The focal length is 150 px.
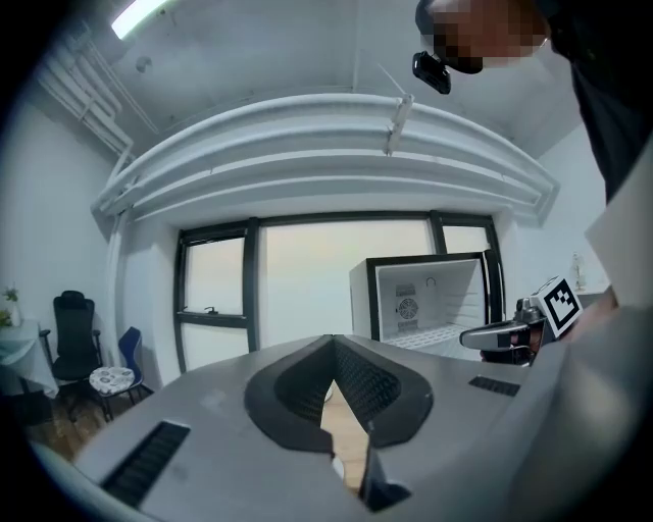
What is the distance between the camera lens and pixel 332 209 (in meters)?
1.240

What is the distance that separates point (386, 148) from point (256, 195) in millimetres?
953

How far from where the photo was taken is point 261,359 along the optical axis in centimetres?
7.3

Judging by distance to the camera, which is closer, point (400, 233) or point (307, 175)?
point (307, 175)

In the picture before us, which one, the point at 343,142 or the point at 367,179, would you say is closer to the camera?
the point at 343,142

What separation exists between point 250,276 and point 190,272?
0.752 metres

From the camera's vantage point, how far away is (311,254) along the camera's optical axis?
127.1 centimetres

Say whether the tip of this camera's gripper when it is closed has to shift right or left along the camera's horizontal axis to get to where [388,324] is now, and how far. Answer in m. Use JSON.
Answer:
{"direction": "right", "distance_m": 0.220}

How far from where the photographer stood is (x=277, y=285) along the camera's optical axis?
1.230 m

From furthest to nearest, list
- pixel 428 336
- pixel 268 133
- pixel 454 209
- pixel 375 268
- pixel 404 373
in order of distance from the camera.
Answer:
1. pixel 454 209
2. pixel 268 133
3. pixel 428 336
4. pixel 375 268
5. pixel 404 373

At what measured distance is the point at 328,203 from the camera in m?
1.140

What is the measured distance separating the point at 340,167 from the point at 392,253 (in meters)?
0.810

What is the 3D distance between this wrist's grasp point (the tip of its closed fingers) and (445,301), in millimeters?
670

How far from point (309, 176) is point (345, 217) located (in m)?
0.447

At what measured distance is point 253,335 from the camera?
3.526 feet

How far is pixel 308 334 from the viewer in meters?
1.153

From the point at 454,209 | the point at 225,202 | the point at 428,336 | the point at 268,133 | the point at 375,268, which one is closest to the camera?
the point at 375,268

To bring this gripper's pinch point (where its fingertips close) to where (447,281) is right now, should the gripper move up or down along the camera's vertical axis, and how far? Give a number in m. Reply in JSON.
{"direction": "down", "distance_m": 0.035}

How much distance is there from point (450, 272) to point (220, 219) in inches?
65.68

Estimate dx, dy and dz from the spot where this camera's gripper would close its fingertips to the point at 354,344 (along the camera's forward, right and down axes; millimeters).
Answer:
(-17, 9, 2)

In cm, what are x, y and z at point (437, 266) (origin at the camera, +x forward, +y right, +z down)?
(42.5, 33.7, 1.9)

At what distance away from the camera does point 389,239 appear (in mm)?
1291

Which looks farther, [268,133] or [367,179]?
[367,179]

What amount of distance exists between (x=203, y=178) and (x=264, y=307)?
1153 mm

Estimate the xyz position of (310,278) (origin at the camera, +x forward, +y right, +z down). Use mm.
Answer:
(1234, -151, 148)

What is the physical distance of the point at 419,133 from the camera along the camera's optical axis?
0.708 meters

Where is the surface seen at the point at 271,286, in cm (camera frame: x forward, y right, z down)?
(123.0, -47.8, 22.1)
